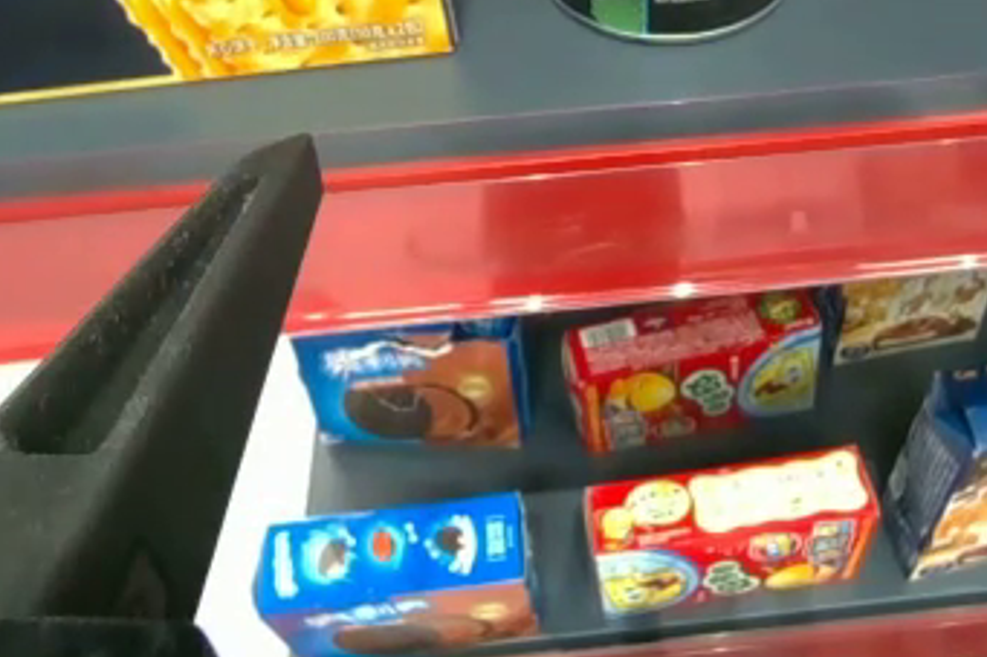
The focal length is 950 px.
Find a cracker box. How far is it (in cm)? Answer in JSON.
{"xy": [742, 528], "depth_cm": 46.6}
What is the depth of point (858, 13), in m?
0.241
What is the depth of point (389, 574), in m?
0.456
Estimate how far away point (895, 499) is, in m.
0.517
